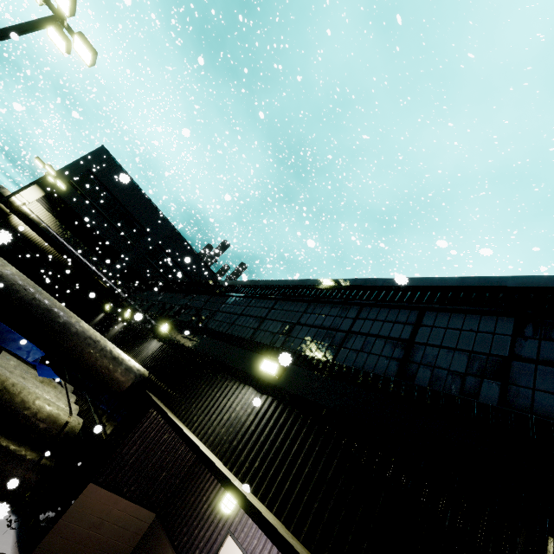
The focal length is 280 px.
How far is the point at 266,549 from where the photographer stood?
5.09 m

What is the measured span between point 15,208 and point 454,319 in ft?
87.2

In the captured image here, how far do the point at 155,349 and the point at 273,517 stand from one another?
24.4 ft

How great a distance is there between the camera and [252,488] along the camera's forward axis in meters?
3.95

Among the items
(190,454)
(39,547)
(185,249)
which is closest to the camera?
(39,547)

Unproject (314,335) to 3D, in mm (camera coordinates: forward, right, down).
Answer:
(5840, 794, 1232)

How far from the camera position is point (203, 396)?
20.2 feet

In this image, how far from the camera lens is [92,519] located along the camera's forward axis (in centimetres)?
610

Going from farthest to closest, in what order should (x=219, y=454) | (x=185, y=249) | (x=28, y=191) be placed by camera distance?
(x=185, y=249), (x=28, y=191), (x=219, y=454)

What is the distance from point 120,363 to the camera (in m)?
7.81

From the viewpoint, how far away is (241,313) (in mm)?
8359

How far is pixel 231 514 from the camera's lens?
5.91 metres

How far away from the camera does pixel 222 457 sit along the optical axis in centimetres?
464

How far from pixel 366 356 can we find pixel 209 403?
341 cm

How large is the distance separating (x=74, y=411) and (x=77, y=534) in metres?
3.65

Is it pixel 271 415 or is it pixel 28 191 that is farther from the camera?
pixel 28 191

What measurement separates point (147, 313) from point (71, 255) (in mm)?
13186

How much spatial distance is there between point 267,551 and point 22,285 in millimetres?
7735

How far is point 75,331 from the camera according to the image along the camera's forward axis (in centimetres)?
714

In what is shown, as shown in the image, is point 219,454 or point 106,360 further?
point 106,360

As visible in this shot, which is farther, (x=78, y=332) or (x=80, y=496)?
(x=78, y=332)

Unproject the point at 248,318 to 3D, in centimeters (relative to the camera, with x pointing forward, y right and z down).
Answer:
(787, -80, 119)

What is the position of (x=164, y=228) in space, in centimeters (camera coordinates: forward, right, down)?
(2730, -1105, -473)
